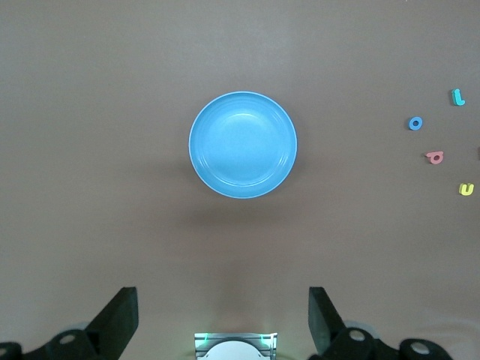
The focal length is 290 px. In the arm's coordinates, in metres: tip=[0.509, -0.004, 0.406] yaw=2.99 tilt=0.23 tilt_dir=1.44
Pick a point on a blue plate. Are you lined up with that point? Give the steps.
Blue plate: at (242, 142)
Spot straight below the gripper: (235, 149)
Gap right in the image ≈ 0.014 m
Gap up in the image ≈ 0.012 m
Image right, in the arm's axes = (cos(yaw), sin(yaw)) = (cos(2.99), sin(2.99)) = (-0.989, 0.151)
Image up, in the arm's axes = (-sin(yaw), cos(yaw)) = (-0.151, -0.989)
Move = gap right * image right + gap up * image up = 0.014 * (-0.989, 0.151) + 0.012 * (-0.151, -0.989) = (-0.016, -0.010) m
New position = tip + move = (0.509, -0.004) + (-0.016, -0.010) = (0.493, -0.014) m
Distance to move = sqrt((-0.016)^2 + (-0.010)^2) = 0.019 m
Lined up (within 0.02 m)? 0.019 < 0.02, so yes
